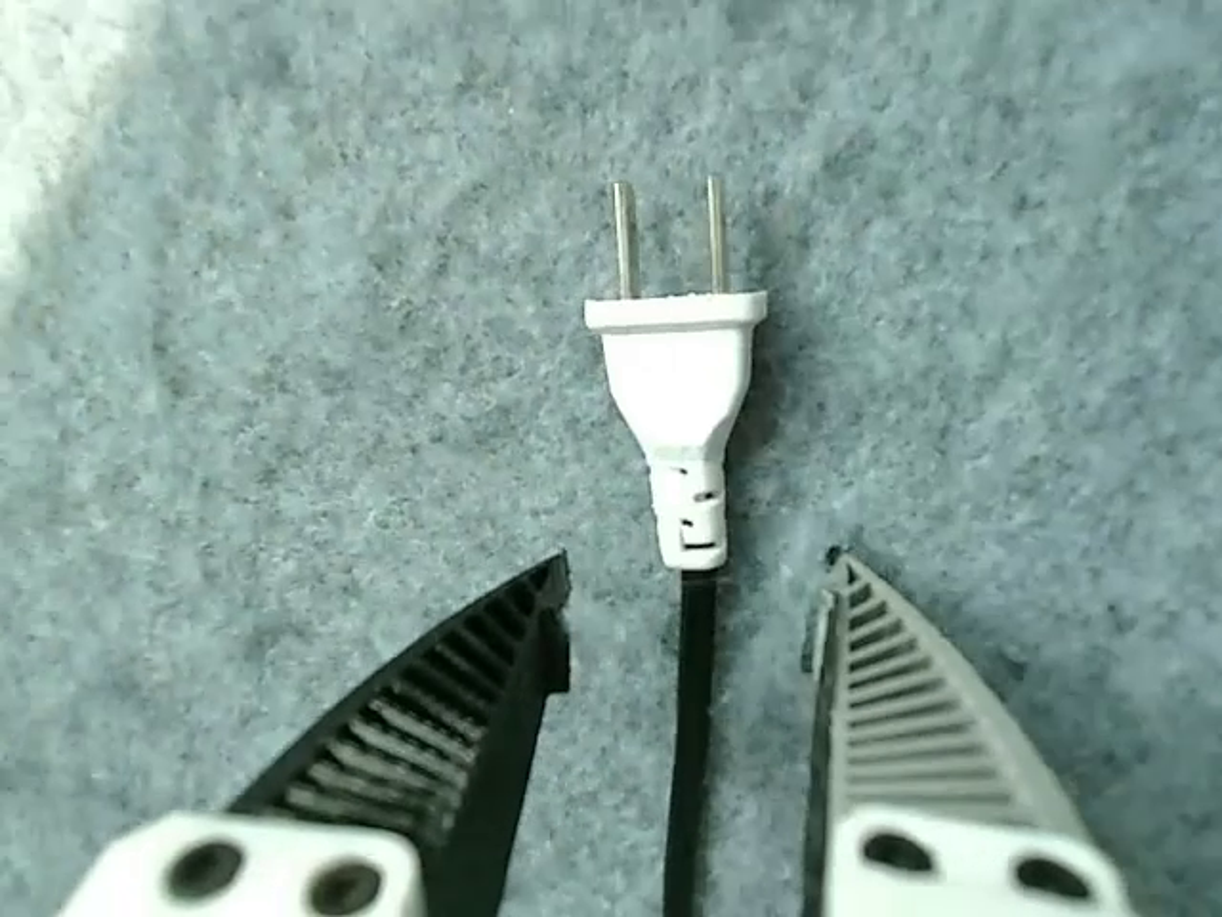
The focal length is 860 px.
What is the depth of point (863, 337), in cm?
12.0
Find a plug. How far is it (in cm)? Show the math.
Location: (676, 352)
Opposite edges: (605, 359), (746, 382)
Size in the image = √((746 - 605)² + (382 - 359)²) = 143 px
Physical size ≈ 1.9 cm
Distance from the camera = focal length × physical size / size in the image = 860 × 1.9 / 143 = 11.4 cm
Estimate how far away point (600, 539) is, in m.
0.133
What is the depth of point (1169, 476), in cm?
11.5
